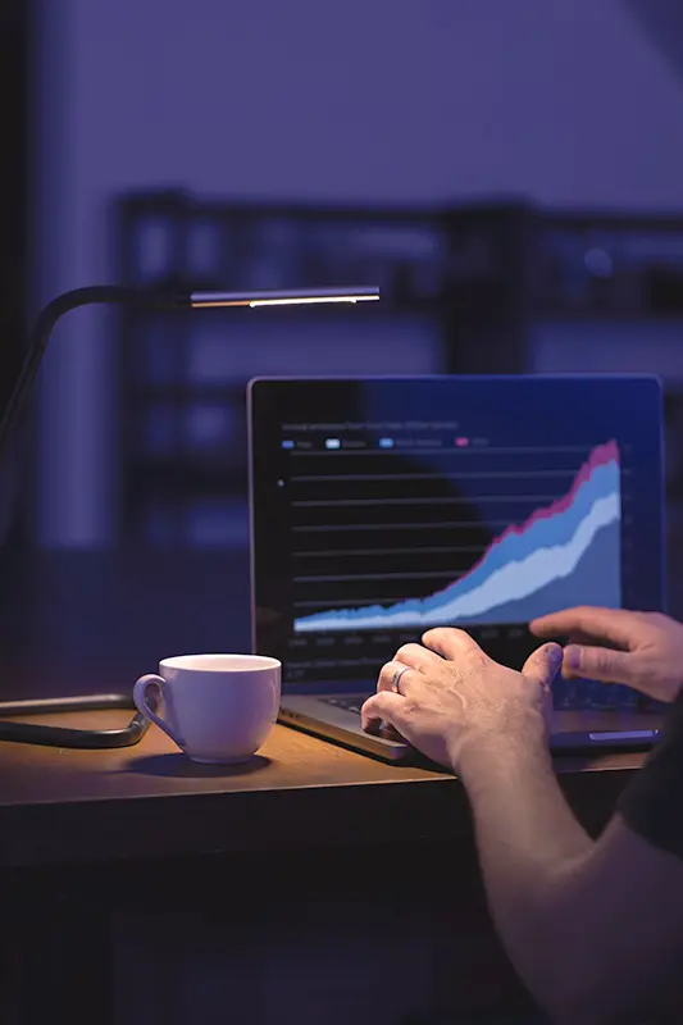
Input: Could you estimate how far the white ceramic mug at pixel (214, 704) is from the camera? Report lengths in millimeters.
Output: 1434 millimeters
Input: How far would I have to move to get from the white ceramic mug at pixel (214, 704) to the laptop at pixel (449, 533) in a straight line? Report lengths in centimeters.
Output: 34.5 centimeters
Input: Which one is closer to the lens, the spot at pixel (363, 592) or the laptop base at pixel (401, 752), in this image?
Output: the laptop base at pixel (401, 752)
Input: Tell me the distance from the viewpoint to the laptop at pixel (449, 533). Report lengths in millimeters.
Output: 1707 millimeters
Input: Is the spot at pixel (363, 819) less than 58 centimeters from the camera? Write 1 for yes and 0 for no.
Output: 0
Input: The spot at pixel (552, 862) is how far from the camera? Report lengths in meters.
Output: 1.307 meters
